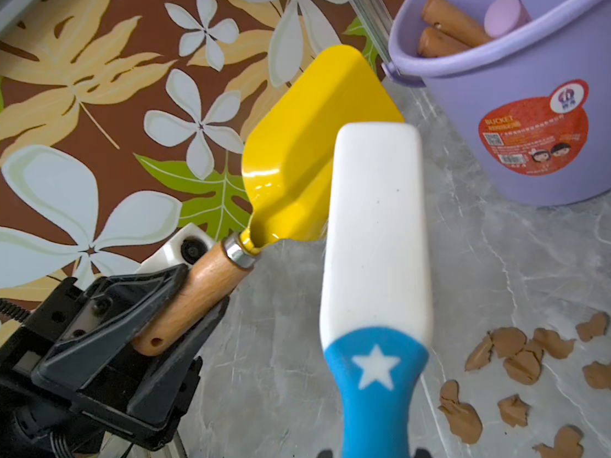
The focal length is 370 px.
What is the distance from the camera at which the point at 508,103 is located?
0.244 m

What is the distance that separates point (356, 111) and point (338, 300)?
0.103 meters

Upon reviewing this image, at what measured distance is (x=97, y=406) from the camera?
0.214 meters

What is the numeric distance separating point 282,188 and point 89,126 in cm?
47.7

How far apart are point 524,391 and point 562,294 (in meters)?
0.081

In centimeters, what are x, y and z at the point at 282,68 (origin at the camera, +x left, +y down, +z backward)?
(3.2, -25.4, -67.3)

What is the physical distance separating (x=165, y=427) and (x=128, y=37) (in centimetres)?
49.9

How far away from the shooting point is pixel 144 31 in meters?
0.571

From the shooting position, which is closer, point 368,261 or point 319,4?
point 368,261

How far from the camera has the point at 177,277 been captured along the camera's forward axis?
0.203m

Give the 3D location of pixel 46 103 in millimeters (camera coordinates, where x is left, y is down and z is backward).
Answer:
(312, -141, -533)

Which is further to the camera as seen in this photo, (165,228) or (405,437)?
(165,228)

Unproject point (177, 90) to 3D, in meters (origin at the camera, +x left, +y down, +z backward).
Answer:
(0.181, -0.186, -0.601)

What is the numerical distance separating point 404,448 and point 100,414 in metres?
0.200

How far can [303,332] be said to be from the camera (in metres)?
0.462

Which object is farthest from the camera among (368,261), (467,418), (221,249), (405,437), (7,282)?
(7,282)

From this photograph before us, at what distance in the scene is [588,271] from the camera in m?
0.264

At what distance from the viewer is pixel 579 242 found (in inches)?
11.09

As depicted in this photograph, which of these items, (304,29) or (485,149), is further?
(304,29)

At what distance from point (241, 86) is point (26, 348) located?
50.5cm

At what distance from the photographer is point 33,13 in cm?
51.4

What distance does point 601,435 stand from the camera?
20.2 centimetres

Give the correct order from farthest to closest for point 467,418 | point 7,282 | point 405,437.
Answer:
point 7,282 → point 467,418 → point 405,437
